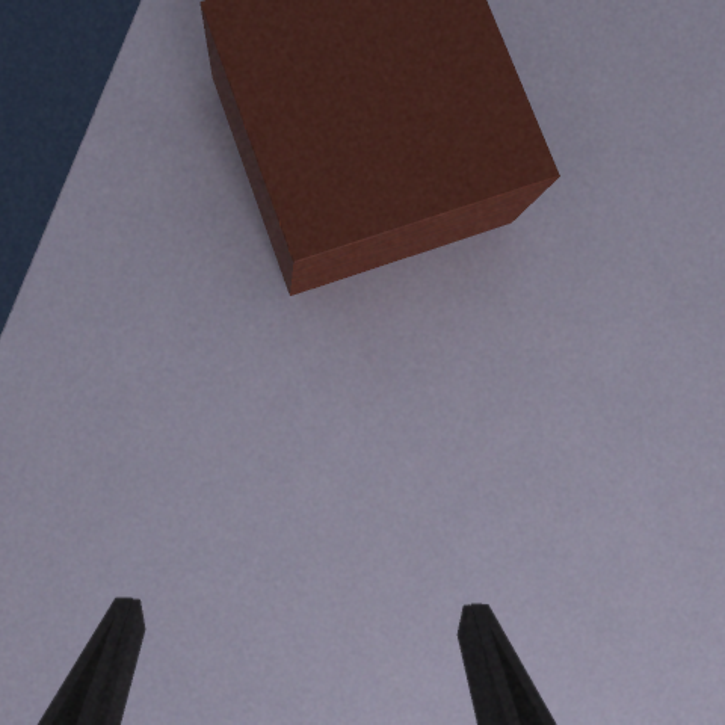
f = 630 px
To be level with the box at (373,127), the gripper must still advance 315 millimeters.
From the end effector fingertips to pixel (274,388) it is 316 millimeters.
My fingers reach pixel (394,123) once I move 50 millimeters right, 27 millimeters up and 317 millimeters forward.
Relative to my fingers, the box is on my right.
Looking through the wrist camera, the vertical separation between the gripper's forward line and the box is 25 millimeters up.
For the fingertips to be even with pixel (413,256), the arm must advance 347 millimeters.
